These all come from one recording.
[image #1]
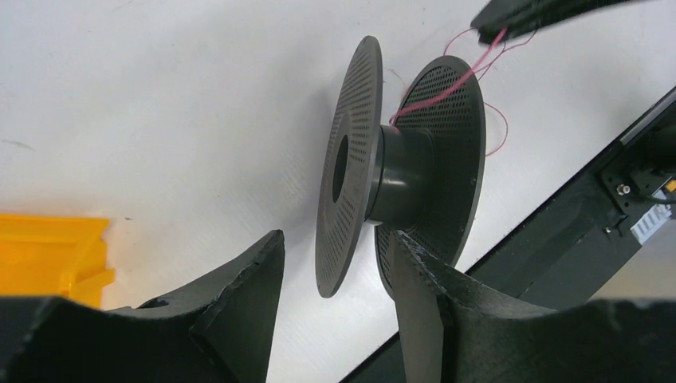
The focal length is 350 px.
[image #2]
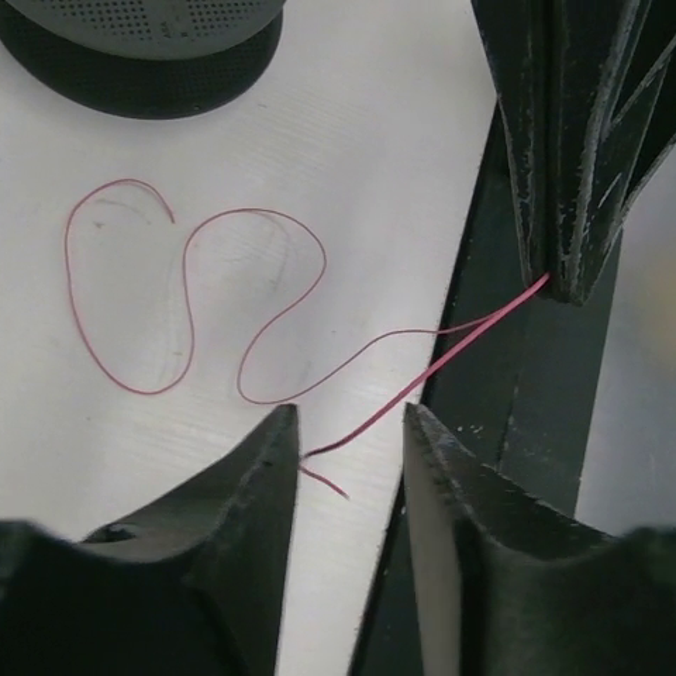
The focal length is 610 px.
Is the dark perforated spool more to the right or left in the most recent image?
Left
